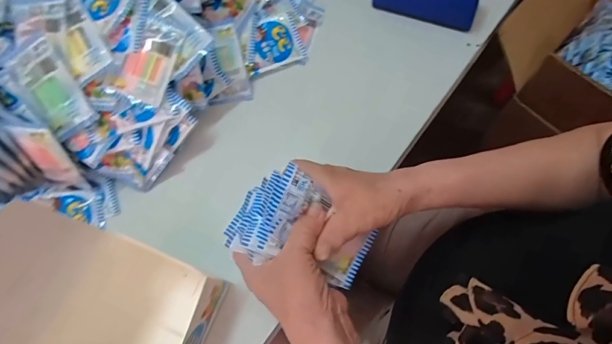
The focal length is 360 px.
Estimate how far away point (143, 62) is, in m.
0.404
